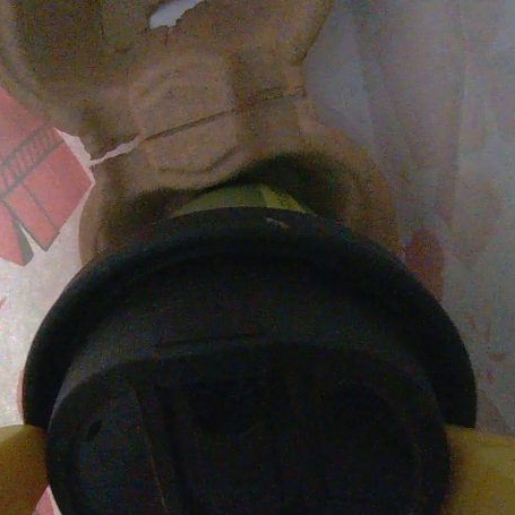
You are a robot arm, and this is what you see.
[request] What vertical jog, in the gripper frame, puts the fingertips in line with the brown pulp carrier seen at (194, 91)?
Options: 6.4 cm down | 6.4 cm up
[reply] 6.4 cm up
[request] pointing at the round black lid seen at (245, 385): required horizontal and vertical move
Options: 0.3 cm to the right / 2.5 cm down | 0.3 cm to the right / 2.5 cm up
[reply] 0.3 cm to the right / 2.5 cm up
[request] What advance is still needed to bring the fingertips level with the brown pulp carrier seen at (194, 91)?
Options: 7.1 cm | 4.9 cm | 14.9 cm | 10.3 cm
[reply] 7.1 cm
